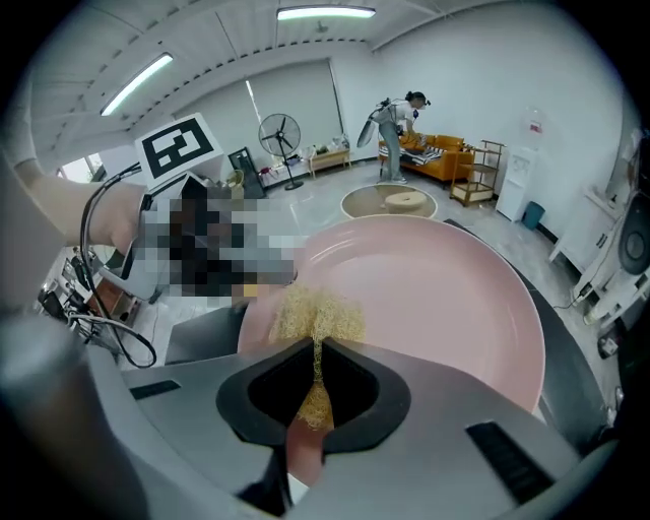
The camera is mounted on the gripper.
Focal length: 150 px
Q: What's the distance to the surface at (x=253, y=134) from the camera position?
A: 2.4 meters.
Q: Find the distance between the surface at (x=318, y=135) and the camera.
A: 2.7 meters.
Q: Could you estimate how far the surface at (x=279, y=210) is from the camera?
A: 2.1 meters.
Q: how far is it the surface at (x=253, y=134) to the surface at (x=448, y=209)
A: 3.5 meters.
Q: How far back from the lens is the surface at (x=448, y=209)?
A: 1.4 meters.
Q: Does the surface at (x=258, y=196) fall at a range of less than 6 meters from the camera? (yes/no)
A: Yes.
